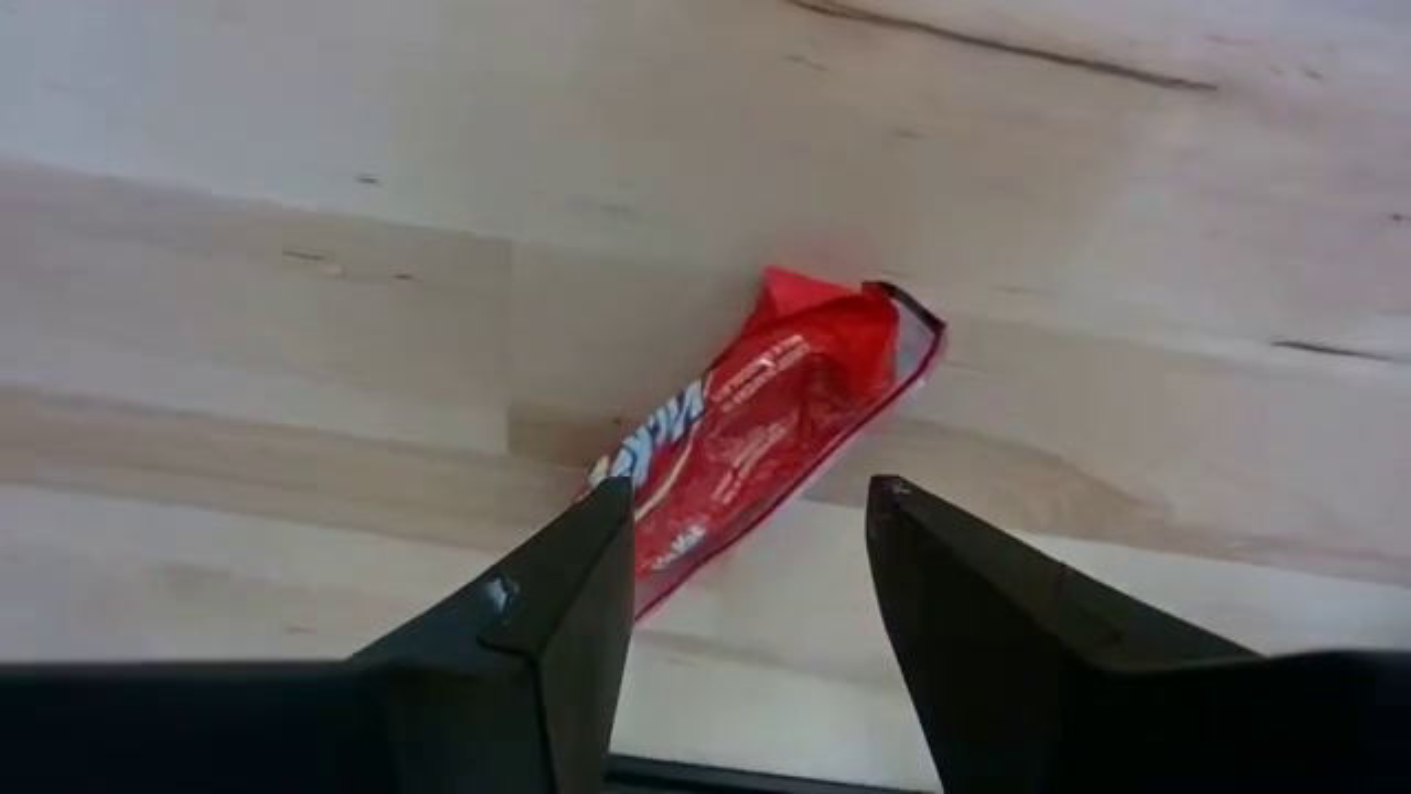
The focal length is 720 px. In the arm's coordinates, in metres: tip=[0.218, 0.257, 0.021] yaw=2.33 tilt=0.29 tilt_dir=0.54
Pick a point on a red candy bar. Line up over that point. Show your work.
Red candy bar: pixel (763, 433)
Where the gripper would land: (769, 464)
Offset right in the image ~ -0.002 m
Offset up in the image ~ 0.006 m
Image right, in the arm's axes = (cos(yaw), sin(yaw)) = (cos(2.33), sin(2.33)) = (-0.688, 0.725)
Image up, in the arm's axes = (-sin(yaw), cos(yaw)) = (-0.725, -0.688)
Move = offset right * image right + offset up * image up = -0.002 * (-0.688, 0.725) + 0.006 * (-0.725, -0.688) = (-0.003, -0.006) m
Target = tip + move = (0.218, 0.257) + (-0.003, -0.006) = (0.215, 0.251) m
Distance to move = sqrt((-0.003)**2 + (-0.006)**2) = 0.007 m
Already lined up (within 0.02 m)? 0.007 < 0.02, so yes
